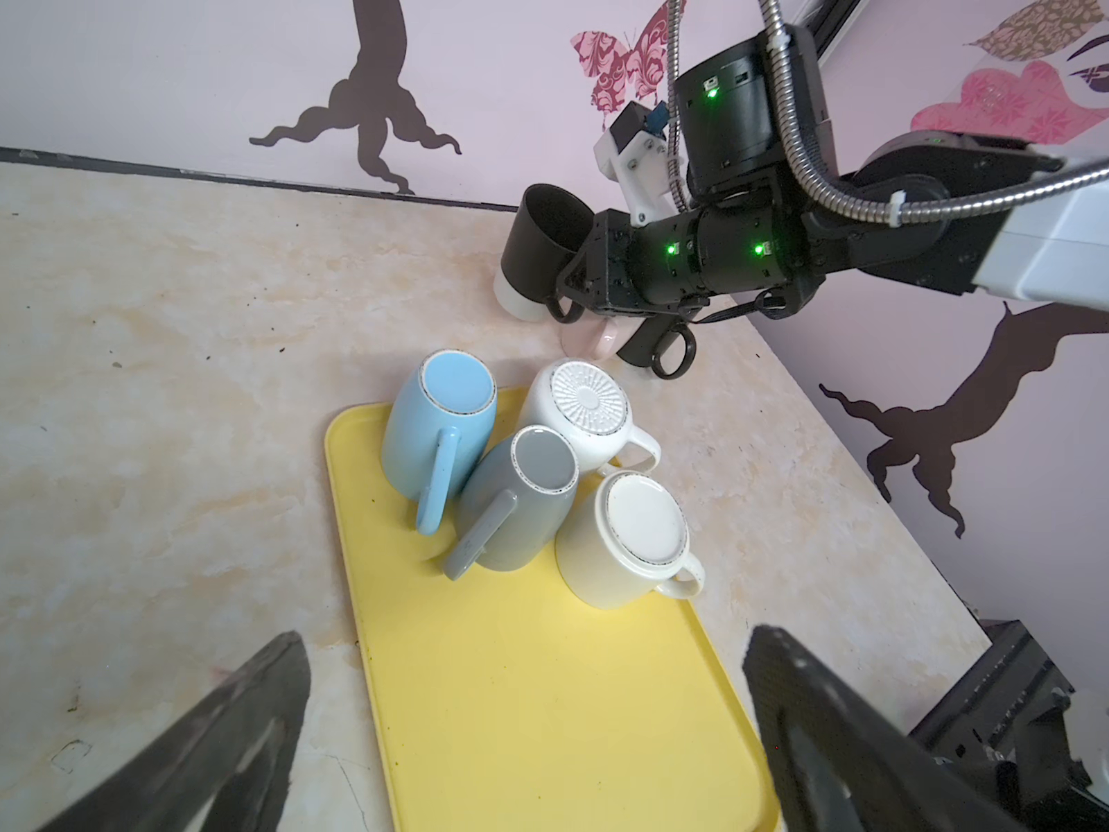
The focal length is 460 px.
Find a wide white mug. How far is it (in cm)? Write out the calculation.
Position in the image: (623, 539)
Endpoints: (560, 570), (685, 523)
Size in the image = sqrt((685 - 560)**2 + (570 - 523)**2) = 134 px
Physical size ~ 10.6 cm
Distance from the camera = focal length * physical size / size in the image = 460 * 10.6 / 134 = 36.4 cm
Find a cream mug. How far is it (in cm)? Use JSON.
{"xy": [577, 400], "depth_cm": 39.0}
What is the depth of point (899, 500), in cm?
67.6
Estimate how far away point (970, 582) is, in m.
0.618
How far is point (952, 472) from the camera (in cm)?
62.1
